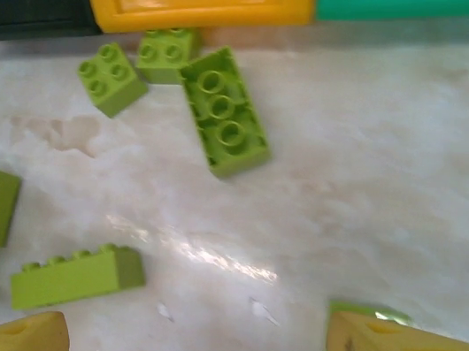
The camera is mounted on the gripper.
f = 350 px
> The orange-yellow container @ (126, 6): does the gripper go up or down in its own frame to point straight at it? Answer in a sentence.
To aim directly at the orange-yellow container @ (126, 6), the end effector must shift, in its own frame, up.
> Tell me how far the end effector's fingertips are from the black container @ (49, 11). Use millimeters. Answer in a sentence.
The black container @ (49, 11) is located 209mm from the end effector's fingertips.
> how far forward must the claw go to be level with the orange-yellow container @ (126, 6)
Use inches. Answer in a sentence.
The along-axis distance from the fingertips to the orange-yellow container @ (126, 6) works out to 5.9in.
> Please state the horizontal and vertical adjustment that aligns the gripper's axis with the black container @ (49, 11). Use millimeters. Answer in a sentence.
To center the black container @ (49, 11) on the tool axis, the gripper moves 89mm to the left and 84mm up.
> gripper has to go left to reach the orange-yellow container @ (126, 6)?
yes
